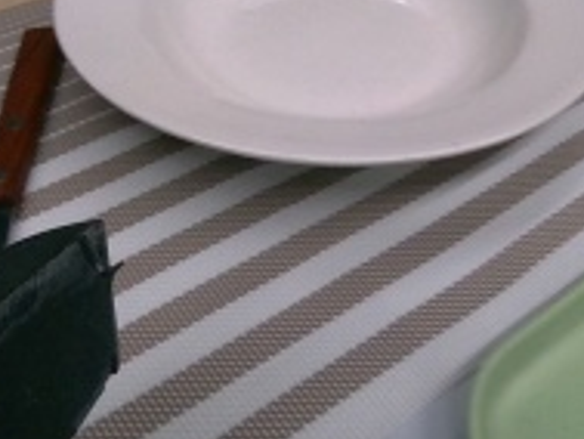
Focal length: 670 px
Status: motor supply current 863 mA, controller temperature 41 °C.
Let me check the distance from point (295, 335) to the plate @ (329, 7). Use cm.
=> 16.8 centimetres
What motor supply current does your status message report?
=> 863 mA
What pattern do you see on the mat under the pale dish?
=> The mat has alternating brown and white stripes.
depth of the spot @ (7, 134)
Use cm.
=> 24.8 centimetres
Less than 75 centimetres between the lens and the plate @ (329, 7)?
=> yes
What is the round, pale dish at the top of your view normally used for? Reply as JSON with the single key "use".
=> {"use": "serving food"}
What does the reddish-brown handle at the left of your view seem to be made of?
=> Wood, by the look
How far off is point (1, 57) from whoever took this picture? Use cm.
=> 29.1 centimetres
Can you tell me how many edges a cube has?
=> A cube has twelve edges.
